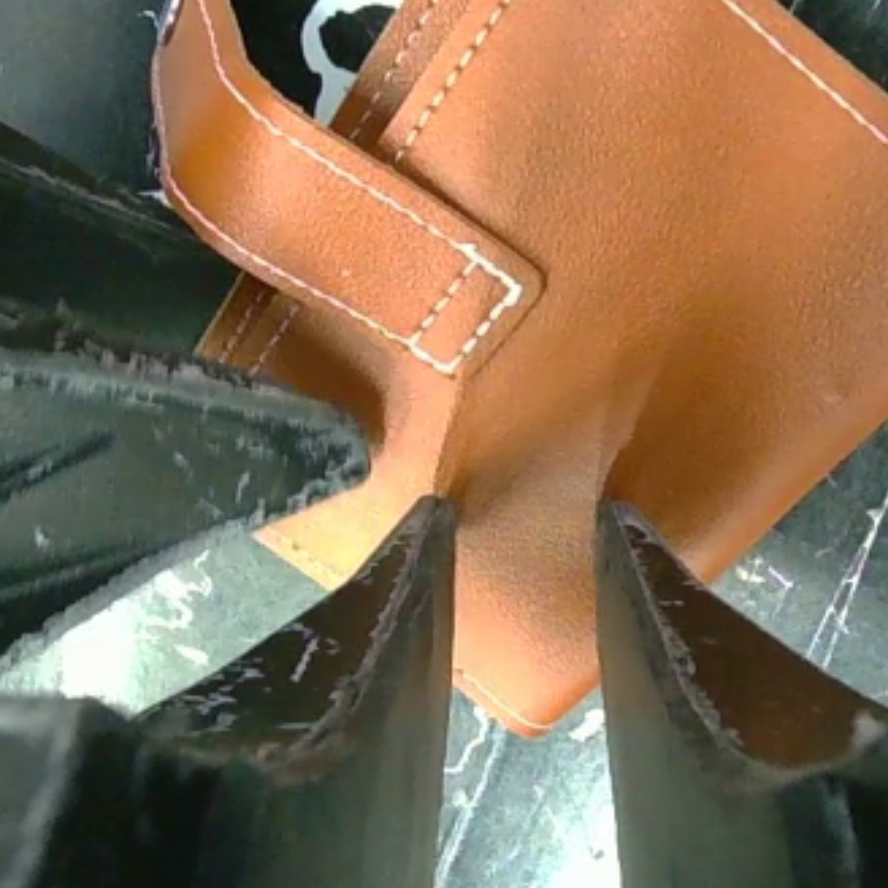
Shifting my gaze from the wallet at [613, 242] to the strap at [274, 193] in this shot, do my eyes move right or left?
Left.
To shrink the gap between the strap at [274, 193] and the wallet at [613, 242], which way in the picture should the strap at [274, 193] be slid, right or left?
Right.
